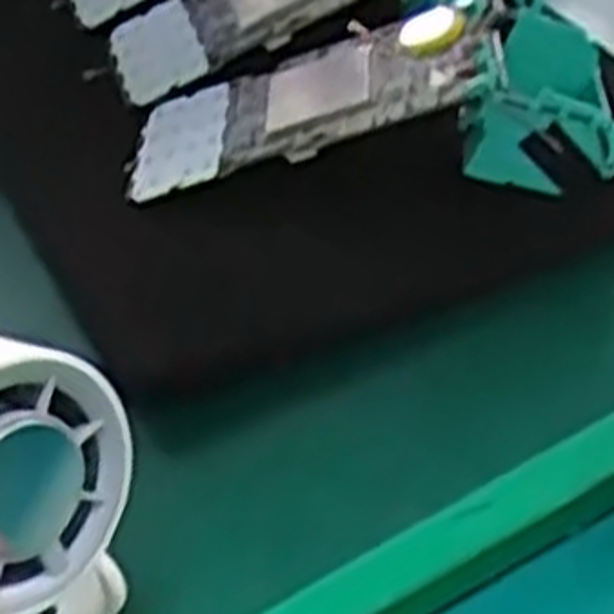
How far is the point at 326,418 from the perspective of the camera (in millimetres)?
422

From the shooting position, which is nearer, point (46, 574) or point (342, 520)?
point (46, 574)

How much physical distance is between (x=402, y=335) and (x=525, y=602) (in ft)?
0.354

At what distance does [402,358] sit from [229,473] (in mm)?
77

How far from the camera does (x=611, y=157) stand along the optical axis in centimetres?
46.5

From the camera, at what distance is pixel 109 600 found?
0.351 metres

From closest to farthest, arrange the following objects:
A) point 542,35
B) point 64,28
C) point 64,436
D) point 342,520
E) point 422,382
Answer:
1. point 64,436
2. point 342,520
3. point 422,382
4. point 542,35
5. point 64,28

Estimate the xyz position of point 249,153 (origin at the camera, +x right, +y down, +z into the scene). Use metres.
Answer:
(-0.020, -0.053, 0.476)

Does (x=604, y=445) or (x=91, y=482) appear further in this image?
(x=604, y=445)

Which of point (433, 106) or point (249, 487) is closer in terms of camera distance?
point (249, 487)

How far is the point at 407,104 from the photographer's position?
461mm

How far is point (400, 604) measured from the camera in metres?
0.358

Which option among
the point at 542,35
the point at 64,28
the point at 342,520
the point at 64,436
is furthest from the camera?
the point at 64,28

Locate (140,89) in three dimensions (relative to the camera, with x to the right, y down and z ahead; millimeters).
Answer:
(-66, -86, 544)

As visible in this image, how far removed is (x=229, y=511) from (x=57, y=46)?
0.282 meters

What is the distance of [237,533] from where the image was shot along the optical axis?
0.383 meters

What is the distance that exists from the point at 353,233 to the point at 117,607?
0.155 m

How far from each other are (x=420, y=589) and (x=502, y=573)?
0.098ft

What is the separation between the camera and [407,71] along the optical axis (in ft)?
1.562

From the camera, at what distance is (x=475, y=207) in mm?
475

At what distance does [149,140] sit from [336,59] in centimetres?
7.6

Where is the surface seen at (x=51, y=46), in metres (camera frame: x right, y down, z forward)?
(-0.110, -0.113, 0.595)

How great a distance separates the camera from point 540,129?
458 mm
